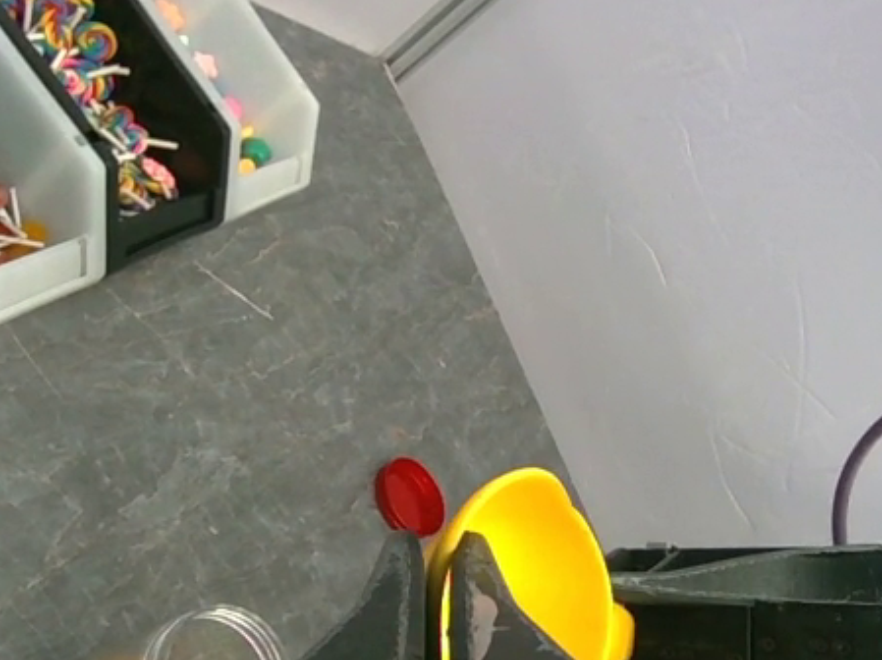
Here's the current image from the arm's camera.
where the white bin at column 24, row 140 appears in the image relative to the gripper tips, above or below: above
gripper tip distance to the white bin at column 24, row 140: 408 mm
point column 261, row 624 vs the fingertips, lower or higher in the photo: lower
